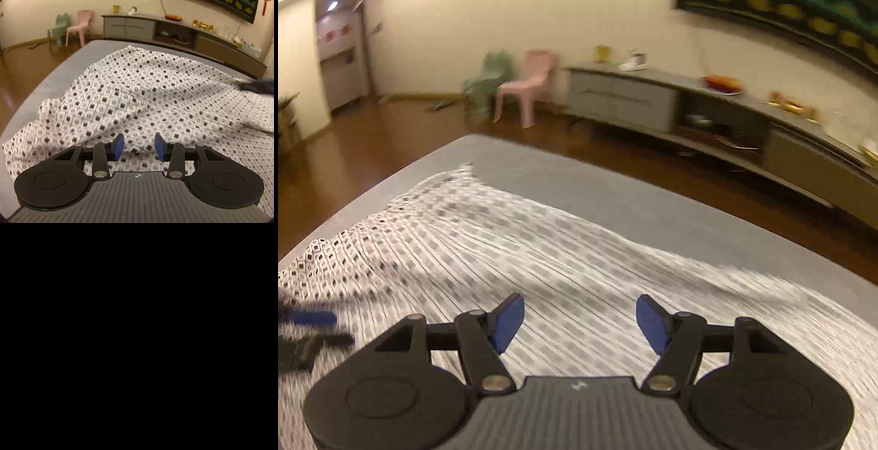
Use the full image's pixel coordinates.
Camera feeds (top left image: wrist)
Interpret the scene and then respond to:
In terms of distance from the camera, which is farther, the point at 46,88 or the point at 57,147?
the point at 46,88

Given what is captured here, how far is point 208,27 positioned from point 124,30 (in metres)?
1.072

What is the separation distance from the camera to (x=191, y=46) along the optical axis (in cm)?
128.3

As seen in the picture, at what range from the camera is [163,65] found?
0.731ft

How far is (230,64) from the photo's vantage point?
47.92 inches

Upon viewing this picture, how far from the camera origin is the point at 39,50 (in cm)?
140.1

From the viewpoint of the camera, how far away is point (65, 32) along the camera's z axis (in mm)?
1473

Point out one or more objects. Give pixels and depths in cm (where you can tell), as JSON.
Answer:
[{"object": "pink chair", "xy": [78, 27], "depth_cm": 130.9}, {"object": "green chair", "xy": [58, 27], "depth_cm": 130.9}, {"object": "grey bed", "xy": [51, 82], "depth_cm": 24.6}, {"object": "wooden floor", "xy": [20, 56]}, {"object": "long low cabinet", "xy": [171, 32], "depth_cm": 132.6}]

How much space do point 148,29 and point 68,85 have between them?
126.2 centimetres

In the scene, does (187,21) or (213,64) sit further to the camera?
(187,21)

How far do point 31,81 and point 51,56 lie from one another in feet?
1.784

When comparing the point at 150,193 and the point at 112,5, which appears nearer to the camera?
the point at 150,193

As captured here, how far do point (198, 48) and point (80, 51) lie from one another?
1.293m

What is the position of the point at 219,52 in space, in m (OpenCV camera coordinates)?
(0.911, -0.637, 1.169)

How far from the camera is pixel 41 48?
145.8 centimetres

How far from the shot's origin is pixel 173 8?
119.0 centimetres

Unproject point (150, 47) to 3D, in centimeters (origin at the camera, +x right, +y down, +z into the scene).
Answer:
(3.4, -20.8, 40.8)

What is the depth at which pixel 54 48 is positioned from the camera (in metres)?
1.418
